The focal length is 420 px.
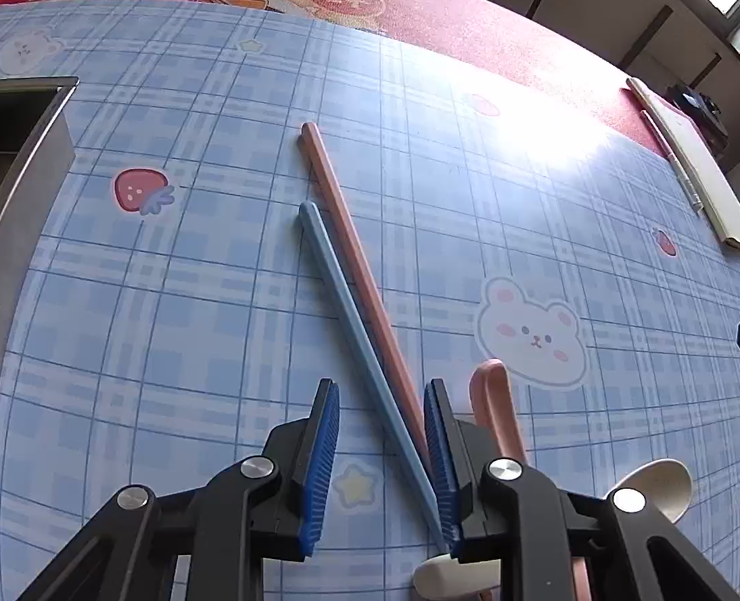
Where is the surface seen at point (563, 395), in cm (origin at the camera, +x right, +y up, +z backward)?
(9.0, -4.5, -17.5)

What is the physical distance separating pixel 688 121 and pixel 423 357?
646 mm

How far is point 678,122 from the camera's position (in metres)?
0.430

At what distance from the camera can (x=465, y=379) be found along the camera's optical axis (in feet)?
0.539

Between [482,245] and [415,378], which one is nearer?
[415,378]

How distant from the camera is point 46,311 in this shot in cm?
12.1

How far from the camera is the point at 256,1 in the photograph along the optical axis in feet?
0.817

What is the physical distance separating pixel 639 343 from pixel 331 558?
0.203 m

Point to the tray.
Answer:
(4, 213)

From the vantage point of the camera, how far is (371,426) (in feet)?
0.473

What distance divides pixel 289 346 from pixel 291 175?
81 millimetres

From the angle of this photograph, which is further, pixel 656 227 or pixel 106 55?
pixel 656 227

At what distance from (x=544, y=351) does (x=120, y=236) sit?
0.192 m

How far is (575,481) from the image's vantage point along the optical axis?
0.517 feet

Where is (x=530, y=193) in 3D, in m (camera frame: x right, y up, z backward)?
(0.097, 0.064, -0.233)

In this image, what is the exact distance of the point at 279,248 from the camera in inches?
6.46

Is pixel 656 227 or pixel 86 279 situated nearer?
pixel 86 279

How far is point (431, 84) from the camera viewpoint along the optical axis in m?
0.254
